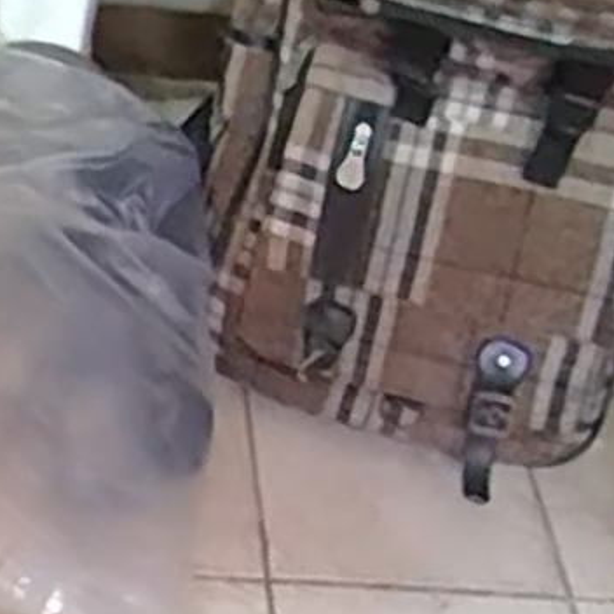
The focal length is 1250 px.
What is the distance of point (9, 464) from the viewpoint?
66.0cm

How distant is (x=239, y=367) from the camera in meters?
0.86

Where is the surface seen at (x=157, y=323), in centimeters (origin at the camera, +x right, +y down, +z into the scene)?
(-9.0, 1.0, 74.8)

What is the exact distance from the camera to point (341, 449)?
83.9cm

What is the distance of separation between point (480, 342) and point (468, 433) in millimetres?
61

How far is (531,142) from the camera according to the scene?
0.82 metres

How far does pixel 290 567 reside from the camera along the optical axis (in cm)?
77.7

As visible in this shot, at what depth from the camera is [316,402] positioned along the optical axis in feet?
2.77

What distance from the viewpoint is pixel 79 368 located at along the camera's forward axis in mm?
706

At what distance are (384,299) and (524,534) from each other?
0.18 m

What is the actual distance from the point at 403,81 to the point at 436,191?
0.07 meters

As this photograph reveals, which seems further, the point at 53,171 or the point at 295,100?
the point at 295,100

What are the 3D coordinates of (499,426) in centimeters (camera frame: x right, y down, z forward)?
(12.3, 7.8, 82.3)

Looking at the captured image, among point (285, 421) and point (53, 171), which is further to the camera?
point (285, 421)

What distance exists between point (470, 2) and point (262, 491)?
32.4 cm

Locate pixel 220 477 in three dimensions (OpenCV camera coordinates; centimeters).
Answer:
(-5.6, 11.1, 81.0)

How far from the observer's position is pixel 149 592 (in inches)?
26.66

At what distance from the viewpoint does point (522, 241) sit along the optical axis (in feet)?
2.70

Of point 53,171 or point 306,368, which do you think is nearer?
point 53,171

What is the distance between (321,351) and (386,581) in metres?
0.16

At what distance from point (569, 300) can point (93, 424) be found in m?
0.32
